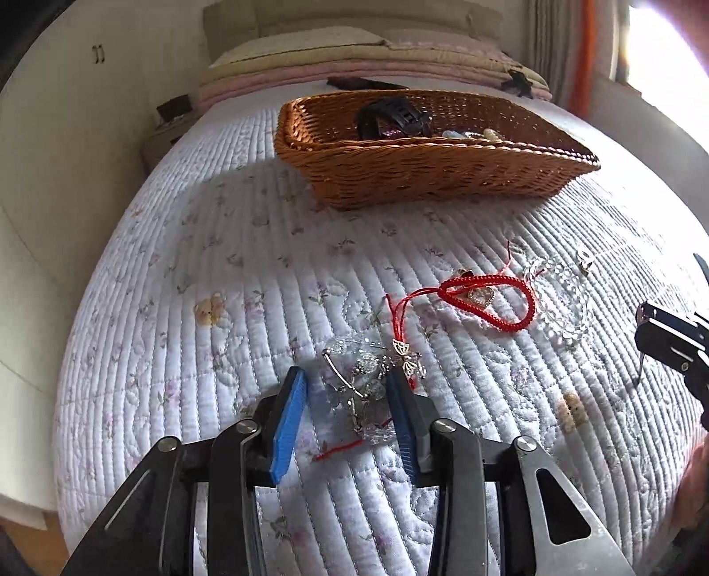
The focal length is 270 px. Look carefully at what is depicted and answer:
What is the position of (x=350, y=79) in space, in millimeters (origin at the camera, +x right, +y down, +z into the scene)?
(7, -628, 580)

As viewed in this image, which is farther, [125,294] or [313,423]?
[125,294]

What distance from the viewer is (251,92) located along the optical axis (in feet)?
2.380

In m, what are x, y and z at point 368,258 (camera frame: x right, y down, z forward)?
(0.012, -0.027, 0.162)

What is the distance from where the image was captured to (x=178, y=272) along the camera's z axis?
168 mm

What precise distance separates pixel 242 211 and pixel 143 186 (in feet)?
0.845

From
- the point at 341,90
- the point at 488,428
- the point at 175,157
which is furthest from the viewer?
the point at 341,90

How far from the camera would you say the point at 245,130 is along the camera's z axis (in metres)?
0.365

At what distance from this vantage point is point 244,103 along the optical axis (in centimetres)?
57.5

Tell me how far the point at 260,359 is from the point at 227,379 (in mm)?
20

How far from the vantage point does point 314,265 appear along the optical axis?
0.528 feet

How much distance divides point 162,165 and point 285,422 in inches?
18.38

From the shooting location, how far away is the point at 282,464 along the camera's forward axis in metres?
0.069

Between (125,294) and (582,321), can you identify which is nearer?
(582,321)

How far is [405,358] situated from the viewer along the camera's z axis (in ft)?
0.403

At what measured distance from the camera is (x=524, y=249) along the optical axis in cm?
16.5

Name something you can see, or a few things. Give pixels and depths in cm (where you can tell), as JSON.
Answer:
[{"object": "crystal bracelet", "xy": [359, 390]}, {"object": "bed quilt", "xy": [222, 248], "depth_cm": 17.8}, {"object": "red cord bracelet", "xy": [488, 301]}]

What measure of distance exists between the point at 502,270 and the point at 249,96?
930 mm
